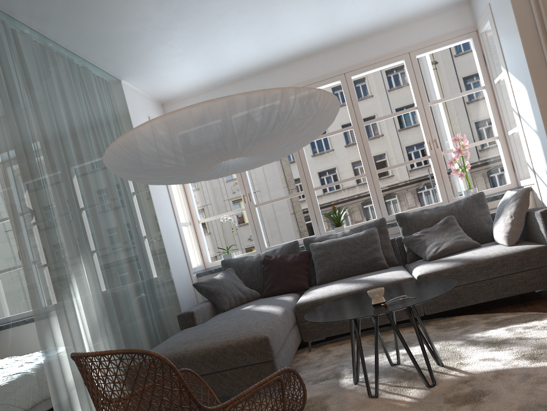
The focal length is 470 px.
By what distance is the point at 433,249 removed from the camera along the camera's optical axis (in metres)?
3.98

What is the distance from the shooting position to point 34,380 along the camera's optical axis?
95.2 inches

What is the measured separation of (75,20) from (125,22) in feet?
1.17

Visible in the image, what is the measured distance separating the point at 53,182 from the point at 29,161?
220 millimetres

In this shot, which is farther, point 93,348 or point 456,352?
point 93,348

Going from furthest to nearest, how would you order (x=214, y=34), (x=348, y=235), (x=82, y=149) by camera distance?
(x=348, y=235) → (x=214, y=34) → (x=82, y=149)

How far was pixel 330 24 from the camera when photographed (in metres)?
4.66

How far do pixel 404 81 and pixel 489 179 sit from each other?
598 inches

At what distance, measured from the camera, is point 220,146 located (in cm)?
250

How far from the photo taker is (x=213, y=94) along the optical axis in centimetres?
546

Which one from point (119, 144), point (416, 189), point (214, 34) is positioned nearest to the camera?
point (119, 144)

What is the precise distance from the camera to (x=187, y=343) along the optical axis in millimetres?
3010

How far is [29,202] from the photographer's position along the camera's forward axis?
282cm

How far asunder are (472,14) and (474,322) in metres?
3.30

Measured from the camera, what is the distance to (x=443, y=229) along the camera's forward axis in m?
4.17

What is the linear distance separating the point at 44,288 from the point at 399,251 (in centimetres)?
310

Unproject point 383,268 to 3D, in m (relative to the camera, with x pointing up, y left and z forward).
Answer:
(-0.56, -0.98, 4.19)

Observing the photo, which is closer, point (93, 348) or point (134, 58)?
point (93, 348)

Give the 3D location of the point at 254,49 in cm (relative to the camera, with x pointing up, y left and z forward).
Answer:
(151, 19, 475)

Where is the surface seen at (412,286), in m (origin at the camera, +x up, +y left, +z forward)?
(-0.46, -0.80, 2.71)

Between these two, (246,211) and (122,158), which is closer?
(122,158)

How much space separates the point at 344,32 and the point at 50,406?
4203mm

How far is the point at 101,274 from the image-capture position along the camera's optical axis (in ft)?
10.9
